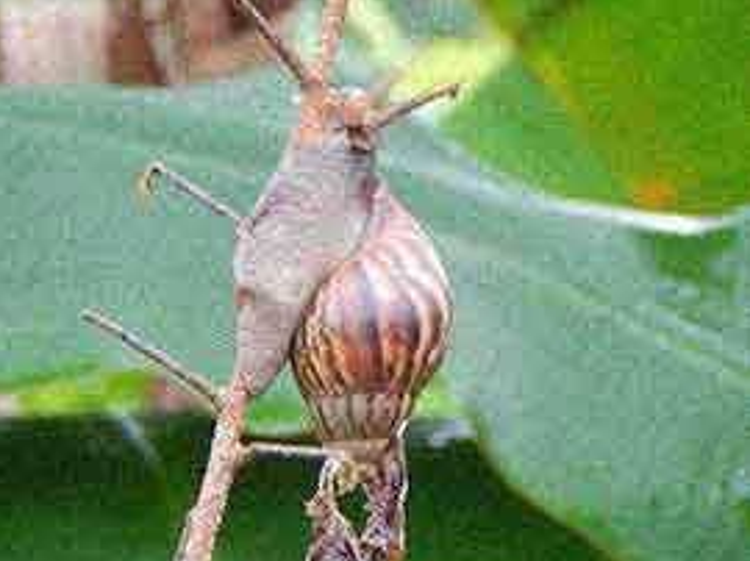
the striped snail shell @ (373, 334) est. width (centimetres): 2.8
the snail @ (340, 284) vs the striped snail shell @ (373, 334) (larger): snail
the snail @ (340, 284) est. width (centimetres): 4.1
